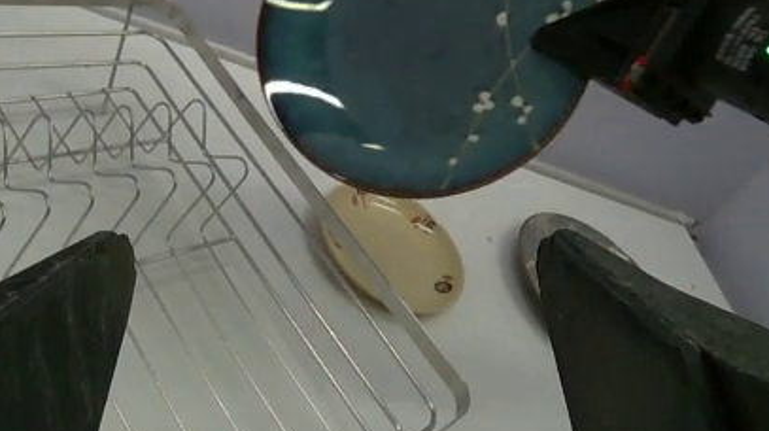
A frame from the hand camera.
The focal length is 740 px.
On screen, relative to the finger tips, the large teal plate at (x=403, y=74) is higher.
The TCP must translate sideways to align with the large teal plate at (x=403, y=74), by 0.032 m to the right.
